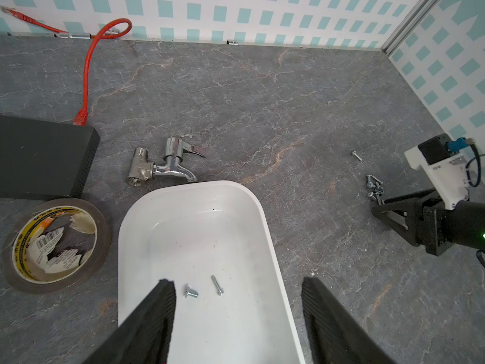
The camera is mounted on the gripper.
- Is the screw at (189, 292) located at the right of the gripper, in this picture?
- Nope
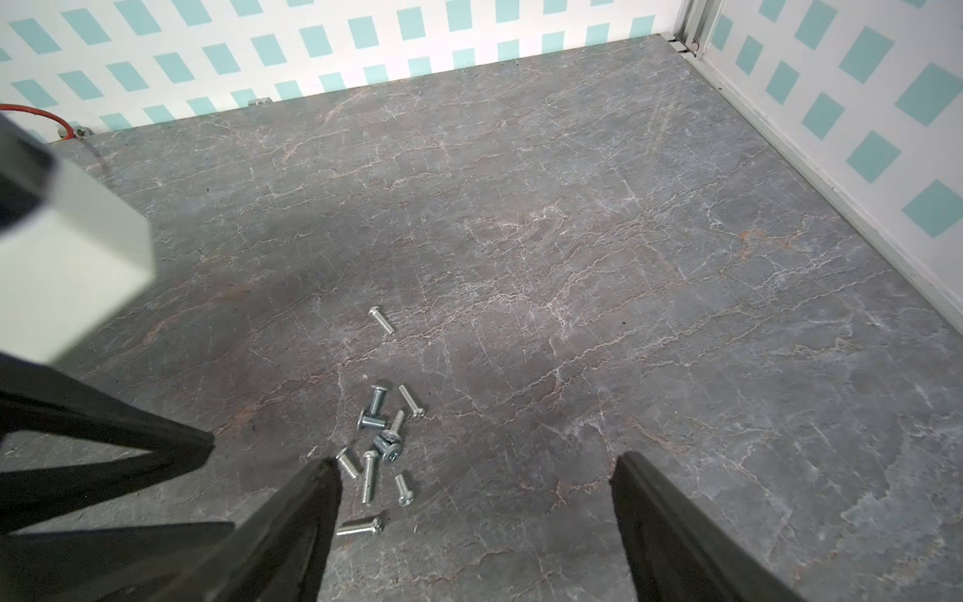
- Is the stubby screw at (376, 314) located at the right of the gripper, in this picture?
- Nope
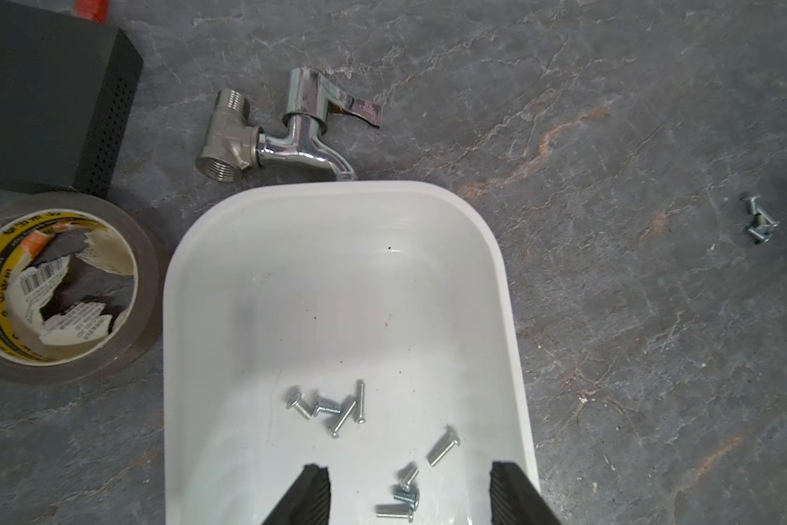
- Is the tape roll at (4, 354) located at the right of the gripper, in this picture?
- Nope
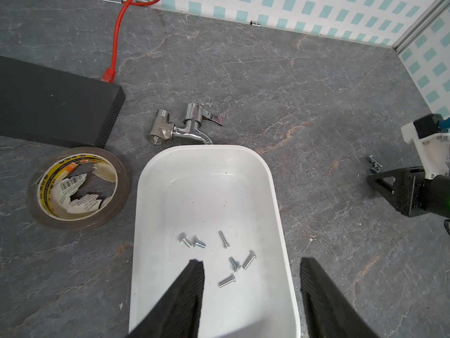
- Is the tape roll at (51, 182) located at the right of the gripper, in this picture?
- Nope
